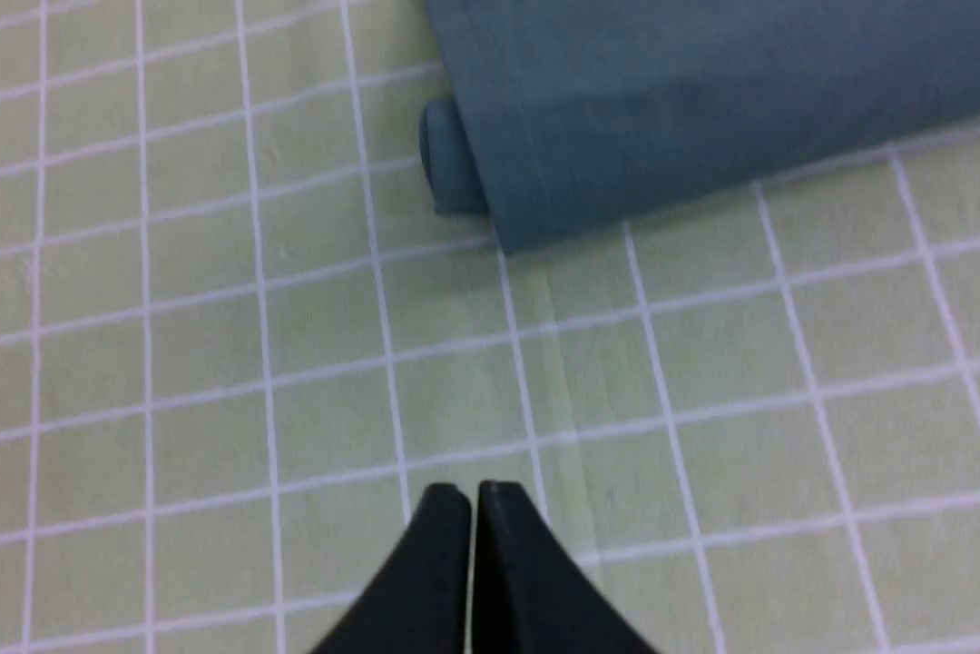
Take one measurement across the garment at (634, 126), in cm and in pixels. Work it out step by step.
True size: about 17.1 cm
Edge pixels: (420, 126), (934, 126)
Size in the image = 934 - 420 = 514 px
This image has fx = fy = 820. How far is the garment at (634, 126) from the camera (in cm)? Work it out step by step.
Distance from the camera = focal length * true size / size in the image = 820 * 17.1 / 514 = 27.3 cm
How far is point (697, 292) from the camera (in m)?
0.289
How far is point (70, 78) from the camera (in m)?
0.367
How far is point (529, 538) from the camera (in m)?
0.096
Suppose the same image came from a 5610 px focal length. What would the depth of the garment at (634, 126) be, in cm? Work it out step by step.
Distance from the camera = focal length * true size / size in the image = 5610 * 17.1 / 514 = 186.6 cm
